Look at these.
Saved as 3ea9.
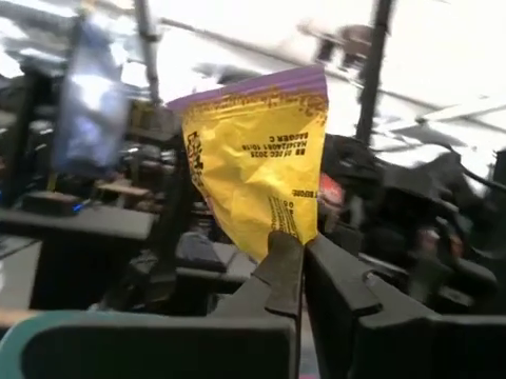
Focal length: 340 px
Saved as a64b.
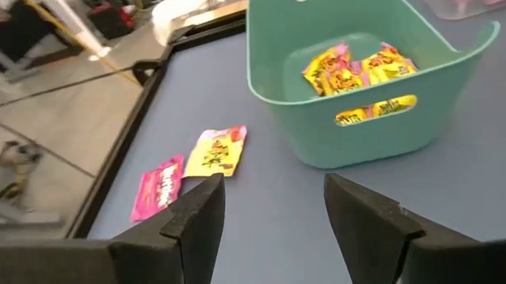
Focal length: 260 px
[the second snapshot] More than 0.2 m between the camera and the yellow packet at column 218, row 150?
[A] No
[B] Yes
[B] Yes
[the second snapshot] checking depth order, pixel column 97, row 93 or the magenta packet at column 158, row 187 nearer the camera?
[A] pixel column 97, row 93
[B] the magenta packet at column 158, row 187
[B] the magenta packet at column 158, row 187
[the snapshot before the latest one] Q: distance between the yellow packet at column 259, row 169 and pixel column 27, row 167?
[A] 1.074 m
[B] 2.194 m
[A] 1.074 m
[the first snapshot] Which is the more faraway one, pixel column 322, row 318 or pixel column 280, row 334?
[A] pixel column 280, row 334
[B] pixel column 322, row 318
[B] pixel column 322, row 318
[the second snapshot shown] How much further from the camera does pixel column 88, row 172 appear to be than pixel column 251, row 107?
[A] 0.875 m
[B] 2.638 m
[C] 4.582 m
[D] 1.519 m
[D] 1.519 m
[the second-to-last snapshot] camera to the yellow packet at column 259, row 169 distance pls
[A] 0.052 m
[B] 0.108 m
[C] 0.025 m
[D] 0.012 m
[B] 0.108 m
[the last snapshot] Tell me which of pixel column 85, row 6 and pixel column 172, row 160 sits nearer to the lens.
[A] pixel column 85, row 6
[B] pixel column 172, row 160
[B] pixel column 172, row 160
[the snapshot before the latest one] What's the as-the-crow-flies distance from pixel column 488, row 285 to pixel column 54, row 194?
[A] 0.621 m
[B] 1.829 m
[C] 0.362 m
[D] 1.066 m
[D] 1.066 m
